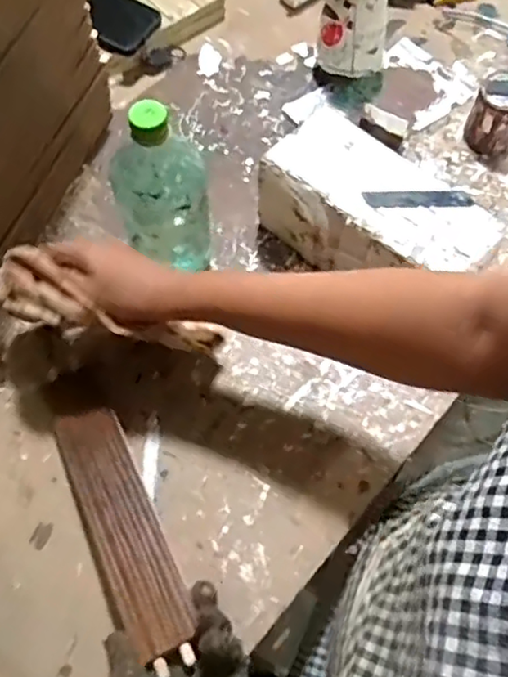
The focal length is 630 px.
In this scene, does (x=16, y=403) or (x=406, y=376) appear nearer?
(x=406, y=376)

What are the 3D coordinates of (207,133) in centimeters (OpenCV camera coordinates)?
(-5.6, -24.5, 75.3)

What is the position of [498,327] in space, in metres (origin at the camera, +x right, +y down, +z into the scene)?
(0.152, -0.007, 0.388)

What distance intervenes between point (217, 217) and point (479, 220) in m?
0.275

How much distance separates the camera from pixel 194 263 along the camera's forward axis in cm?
62.8

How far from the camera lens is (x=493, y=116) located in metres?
0.697

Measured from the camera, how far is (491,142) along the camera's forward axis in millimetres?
725

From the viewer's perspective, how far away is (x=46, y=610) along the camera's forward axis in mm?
512

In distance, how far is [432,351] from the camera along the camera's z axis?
1.367 feet

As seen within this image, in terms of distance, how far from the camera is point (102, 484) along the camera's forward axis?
1.716 ft

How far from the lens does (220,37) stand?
0.833m

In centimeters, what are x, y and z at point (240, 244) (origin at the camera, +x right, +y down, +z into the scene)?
(-1.5, -10.1, 67.7)

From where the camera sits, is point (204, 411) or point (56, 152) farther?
point (56, 152)

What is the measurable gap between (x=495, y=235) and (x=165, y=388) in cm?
33.5

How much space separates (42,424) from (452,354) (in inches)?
14.48

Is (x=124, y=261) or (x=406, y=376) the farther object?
(x=124, y=261)

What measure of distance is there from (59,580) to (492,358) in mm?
382

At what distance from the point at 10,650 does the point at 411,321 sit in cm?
39.4

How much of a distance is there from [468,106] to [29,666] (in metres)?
0.764

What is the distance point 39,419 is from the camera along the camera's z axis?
1.897ft

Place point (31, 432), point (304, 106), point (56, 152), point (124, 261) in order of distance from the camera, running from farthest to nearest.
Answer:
point (304, 106)
point (56, 152)
point (31, 432)
point (124, 261)

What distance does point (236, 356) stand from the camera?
2.021 feet

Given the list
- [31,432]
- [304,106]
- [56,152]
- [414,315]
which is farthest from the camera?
[304,106]
